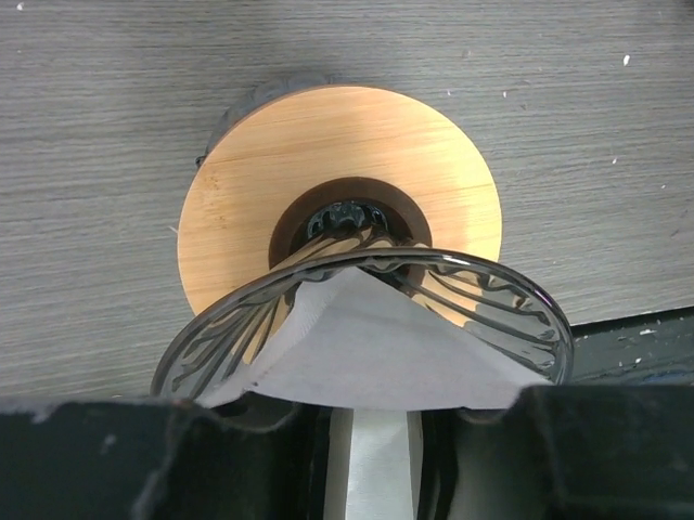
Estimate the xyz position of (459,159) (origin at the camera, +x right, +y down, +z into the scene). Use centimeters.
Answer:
(4.0, -3.6, 16.3)

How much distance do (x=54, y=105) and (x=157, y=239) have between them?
0.079 meters

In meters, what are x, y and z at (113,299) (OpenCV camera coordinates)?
(-0.132, 0.023, 0.280)

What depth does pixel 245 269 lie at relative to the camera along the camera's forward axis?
0.168 metres

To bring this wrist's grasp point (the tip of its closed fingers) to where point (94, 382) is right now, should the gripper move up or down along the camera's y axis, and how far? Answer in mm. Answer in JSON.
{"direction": "down", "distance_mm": 57}

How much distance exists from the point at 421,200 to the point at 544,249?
0.604 ft

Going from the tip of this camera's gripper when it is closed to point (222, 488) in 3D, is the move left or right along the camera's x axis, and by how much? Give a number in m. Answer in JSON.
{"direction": "left", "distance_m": 0.022}

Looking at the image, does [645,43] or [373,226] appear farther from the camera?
[645,43]

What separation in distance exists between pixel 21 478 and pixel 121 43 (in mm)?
242

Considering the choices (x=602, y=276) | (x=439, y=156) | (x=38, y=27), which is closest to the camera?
(x=439, y=156)

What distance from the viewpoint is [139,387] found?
0.306 meters

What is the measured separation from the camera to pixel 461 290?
148 mm

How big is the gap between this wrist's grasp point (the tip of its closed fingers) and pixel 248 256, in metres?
0.052

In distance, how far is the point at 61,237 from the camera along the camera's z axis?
26.1 cm

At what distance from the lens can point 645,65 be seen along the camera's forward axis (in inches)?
10.62

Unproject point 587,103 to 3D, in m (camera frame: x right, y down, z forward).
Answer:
(0.148, -0.097, 0.274)

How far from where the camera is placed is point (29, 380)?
0.960 feet

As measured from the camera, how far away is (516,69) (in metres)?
0.260

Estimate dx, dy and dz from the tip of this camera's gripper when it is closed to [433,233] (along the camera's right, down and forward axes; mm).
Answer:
(21, -29, 25)

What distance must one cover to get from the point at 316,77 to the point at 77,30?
0.109 metres

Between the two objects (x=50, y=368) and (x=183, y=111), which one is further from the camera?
(x=50, y=368)

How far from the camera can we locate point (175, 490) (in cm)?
3.2

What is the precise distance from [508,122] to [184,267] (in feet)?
0.668

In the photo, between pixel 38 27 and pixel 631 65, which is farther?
pixel 631 65

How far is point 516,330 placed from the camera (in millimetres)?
142

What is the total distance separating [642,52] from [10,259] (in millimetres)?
376

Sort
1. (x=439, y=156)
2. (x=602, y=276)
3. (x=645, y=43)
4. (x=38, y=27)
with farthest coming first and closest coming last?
(x=602, y=276) > (x=645, y=43) > (x=38, y=27) > (x=439, y=156)
